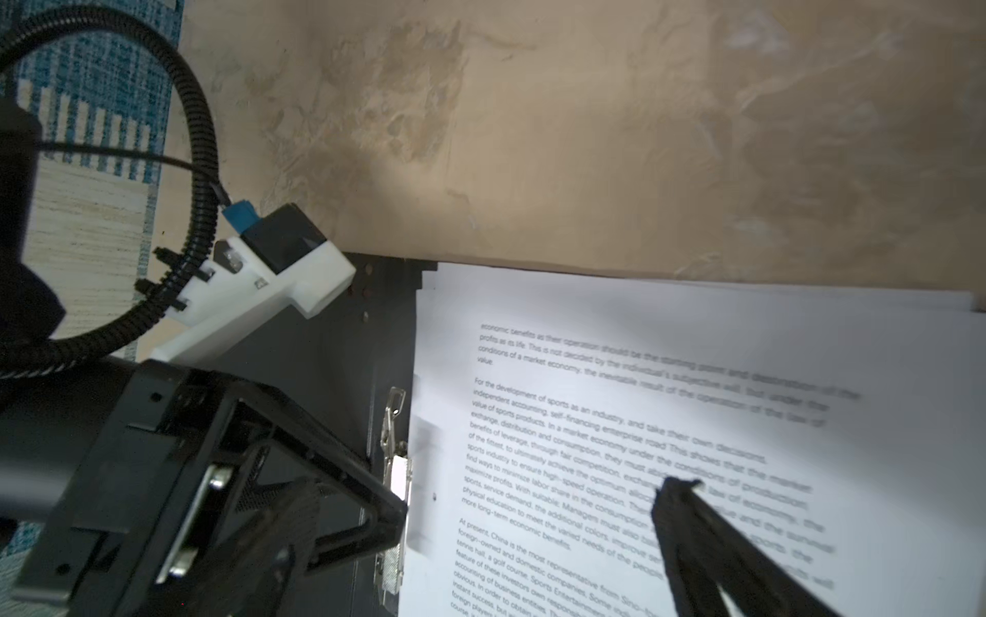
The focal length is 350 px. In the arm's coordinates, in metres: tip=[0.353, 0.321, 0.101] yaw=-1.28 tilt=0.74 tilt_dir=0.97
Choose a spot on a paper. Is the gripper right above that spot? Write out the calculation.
Paper: pixel (813, 403)
Where the gripper would land: (570, 432)
Error right in the image ≈ 0.088 m
Error up in the image ≈ 0.020 m
Image right, in the arm's axes = (cos(yaw), sin(yaw)) = (cos(-1.28), sin(-1.28)) = (0.287, -0.958)
Image up, in the arm's axes = (-sin(yaw), cos(yaw)) = (0.958, 0.287)
Move = error right × image right + error up × image up = 0.088 × (0.287, -0.958) + 0.020 × (0.958, 0.287) = (0.044, -0.079) m
New position = tip + move = (0.353, 0.321) + (0.044, -0.079) = (0.397, 0.242) m
Distance to move = √(0.044² + (-0.079)²) = 0.090 m
Lined up (within 0.02 m)? 0.090 ≥ 0.02, so no
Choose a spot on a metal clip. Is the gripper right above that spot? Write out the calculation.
Metal clip: pixel (388, 575)
Where the gripper would land: (570, 432)
Error right in the image ≈ -0.119 m
Error up in the image ≈ -0.096 m
Image right, in the arm's axes = (cos(yaw), sin(yaw)) = (cos(-1.28), sin(-1.28)) = (0.287, -0.958)
Image up, in the arm's axes = (-sin(yaw), cos(yaw)) = (0.958, 0.287)
Move = error right × image right + error up × image up = -0.119 × (0.287, -0.958) + (-0.096) × (0.958, 0.287) = (-0.126, 0.086) m
New position = tip + move = (0.353, 0.321) + (-0.126, 0.086) = (0.227, 0.407) m
Distance to move = √((-0.126)² + 0.086²) = 0.153 m
Lined up (within 0.02 m)? 0.153 ≥ 0.02, so no
